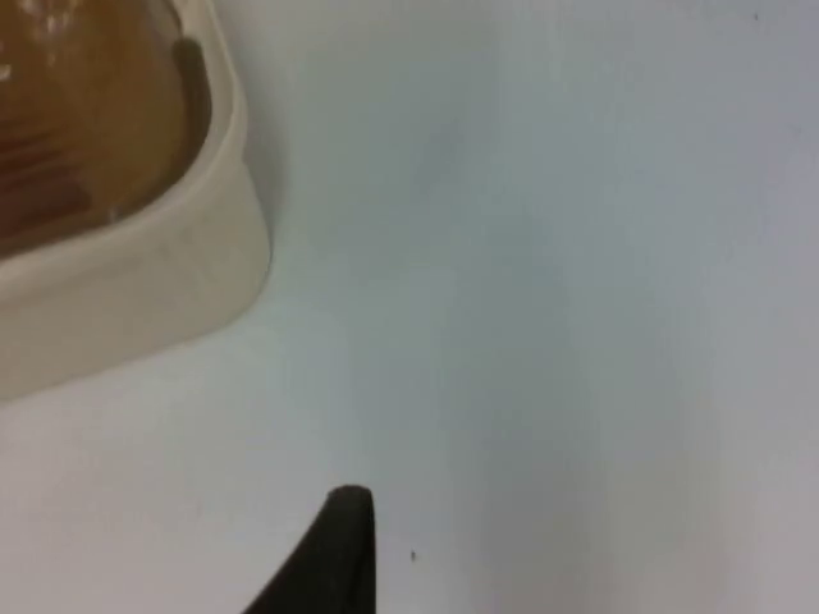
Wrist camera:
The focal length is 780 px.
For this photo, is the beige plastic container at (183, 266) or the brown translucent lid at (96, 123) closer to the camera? brown translucent lid
